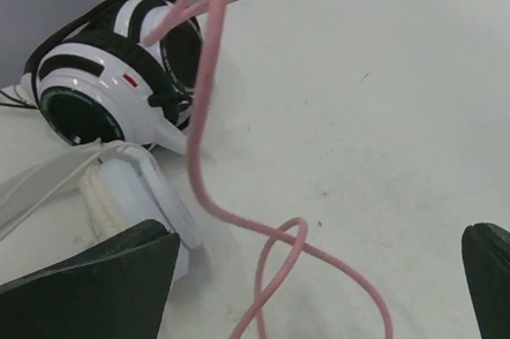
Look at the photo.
From the TCP, which is closer: the black-and-white headphones @ <109, 87> or the white headphones @ <128, 193>? Answer in JSON.
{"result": "white headphones"}
